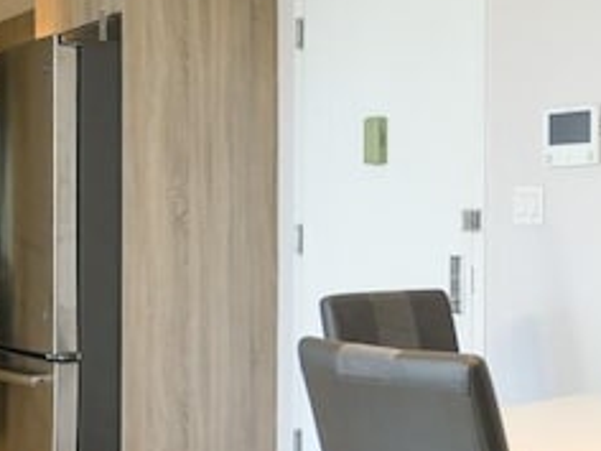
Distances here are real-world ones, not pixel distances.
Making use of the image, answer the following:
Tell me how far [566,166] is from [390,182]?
2.58 ft

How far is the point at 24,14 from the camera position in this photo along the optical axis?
17.7ft

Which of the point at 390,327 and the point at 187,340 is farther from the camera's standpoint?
the point at 187,340

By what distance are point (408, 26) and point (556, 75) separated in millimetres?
700

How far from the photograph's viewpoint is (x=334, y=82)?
3661 mm

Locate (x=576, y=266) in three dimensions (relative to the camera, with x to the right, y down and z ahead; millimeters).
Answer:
(806, 119, 2720)

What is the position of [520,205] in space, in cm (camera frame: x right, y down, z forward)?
(68, -6, 290)

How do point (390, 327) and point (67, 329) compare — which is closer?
point (390, 327)

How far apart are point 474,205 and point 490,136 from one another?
23cm

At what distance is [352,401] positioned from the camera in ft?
4.60

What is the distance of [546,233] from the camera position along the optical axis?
2.82 metres

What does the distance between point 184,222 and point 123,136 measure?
393mm

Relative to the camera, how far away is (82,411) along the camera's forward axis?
3.51 meters

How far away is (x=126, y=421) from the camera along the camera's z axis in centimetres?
360

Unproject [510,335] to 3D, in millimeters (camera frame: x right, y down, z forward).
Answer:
(661, 344, 2949)

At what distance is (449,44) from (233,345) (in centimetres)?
149

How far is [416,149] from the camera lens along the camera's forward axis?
328 centimetres

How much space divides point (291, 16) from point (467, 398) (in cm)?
289

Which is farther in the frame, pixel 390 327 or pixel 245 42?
pixel 245 42

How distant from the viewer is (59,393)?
348 centimetres

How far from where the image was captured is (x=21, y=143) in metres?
3.65
